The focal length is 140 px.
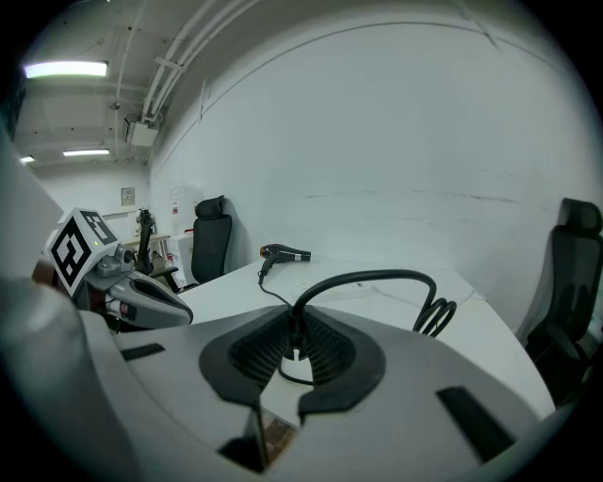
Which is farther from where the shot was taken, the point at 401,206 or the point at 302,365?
the point at 401,206

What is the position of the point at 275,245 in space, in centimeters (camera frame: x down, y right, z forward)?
(3.2, -11.8, 67.8)

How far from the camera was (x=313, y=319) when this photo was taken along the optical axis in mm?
90

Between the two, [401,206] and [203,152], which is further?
[203,152]

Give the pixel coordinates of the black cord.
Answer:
(376, 274)

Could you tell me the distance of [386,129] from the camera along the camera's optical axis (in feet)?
1.513

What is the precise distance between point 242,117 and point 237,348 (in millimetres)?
1297

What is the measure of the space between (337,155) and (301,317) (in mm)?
677

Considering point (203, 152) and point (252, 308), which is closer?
point (252, 308)

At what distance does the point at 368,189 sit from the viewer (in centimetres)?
55.2

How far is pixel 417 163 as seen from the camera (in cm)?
43.4

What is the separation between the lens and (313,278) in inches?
20.11

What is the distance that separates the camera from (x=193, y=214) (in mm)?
1212

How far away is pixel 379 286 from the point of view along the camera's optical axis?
41.3 centimetres

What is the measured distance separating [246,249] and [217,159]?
82.9cm

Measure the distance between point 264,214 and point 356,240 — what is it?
557 mm

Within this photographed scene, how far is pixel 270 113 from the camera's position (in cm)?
71.0

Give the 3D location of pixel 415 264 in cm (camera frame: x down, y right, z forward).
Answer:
(10.8, 49.1, 50.0)
